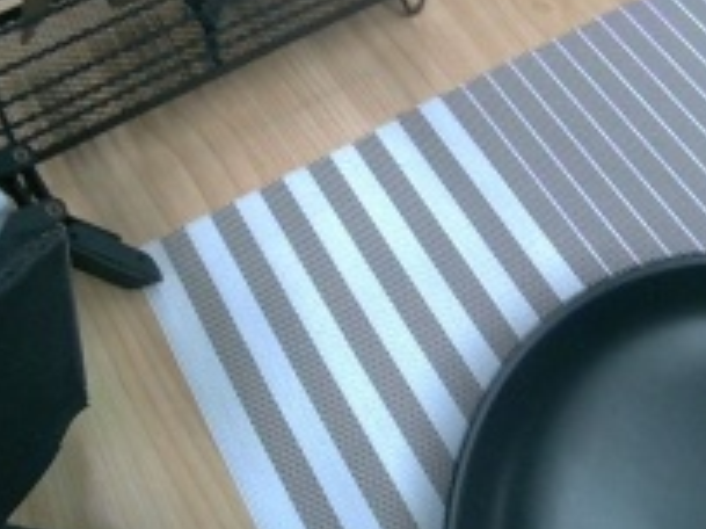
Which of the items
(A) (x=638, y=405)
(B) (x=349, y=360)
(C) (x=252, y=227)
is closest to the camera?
(A) (x=638, y=405)

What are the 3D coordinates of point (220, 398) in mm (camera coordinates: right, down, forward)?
(-49, 49, 286)

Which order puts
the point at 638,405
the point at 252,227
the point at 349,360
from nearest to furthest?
1. the point at 638,405
2. the point at 349,360
3. the point at 252,227

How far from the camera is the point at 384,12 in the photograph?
1.160 ft

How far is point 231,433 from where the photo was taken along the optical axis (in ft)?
0.923

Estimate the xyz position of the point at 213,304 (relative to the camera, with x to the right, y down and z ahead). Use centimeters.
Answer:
(-5.4, 1.5, 30.1)

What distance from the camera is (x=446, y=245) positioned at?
0.305 meters

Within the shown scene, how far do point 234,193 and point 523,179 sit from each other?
122mm

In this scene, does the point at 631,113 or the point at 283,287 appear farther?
the point at 631,113

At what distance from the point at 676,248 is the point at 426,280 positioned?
0.101m

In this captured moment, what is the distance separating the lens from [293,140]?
328 mm

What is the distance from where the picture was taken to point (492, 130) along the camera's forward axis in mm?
324

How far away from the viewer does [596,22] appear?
34.4cm

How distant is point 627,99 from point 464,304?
0.402ft

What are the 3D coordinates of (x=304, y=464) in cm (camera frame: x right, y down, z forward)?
(-1.7, 7.1, 27.5)

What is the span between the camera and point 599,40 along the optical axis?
34.0 cm

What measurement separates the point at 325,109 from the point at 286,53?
37 millimetres

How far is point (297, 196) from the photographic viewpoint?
317 mm

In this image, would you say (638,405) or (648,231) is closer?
(638,405)

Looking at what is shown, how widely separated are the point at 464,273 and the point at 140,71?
17.4 centimetres

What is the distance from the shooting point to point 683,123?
320mm

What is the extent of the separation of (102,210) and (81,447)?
97 mm
